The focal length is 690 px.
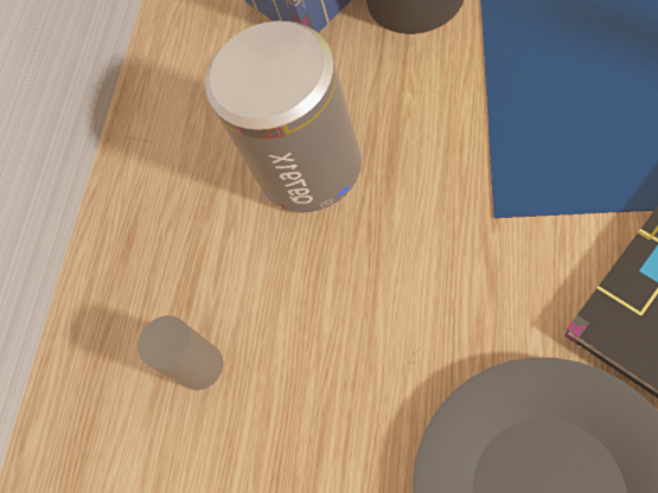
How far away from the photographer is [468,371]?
1.330 ft

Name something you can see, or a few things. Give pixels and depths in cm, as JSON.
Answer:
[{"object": "cylinder", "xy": [179, 353], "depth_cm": 38.7}, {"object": "can", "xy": [287, 114], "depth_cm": 37.3}]

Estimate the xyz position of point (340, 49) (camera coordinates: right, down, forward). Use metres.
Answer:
(0.009, -0.149, 0.523)

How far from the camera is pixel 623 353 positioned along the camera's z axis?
37.7 centimetres

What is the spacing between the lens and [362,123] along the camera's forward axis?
1.614 ft

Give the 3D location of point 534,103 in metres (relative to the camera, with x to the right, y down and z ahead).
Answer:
(0.140, -0.098, 0.469)

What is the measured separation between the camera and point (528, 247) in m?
0.43

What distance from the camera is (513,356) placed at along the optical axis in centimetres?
40.4

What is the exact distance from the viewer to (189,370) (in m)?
0.40

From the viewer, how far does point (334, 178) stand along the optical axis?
441 millimetres

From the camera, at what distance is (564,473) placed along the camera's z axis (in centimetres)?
36.8
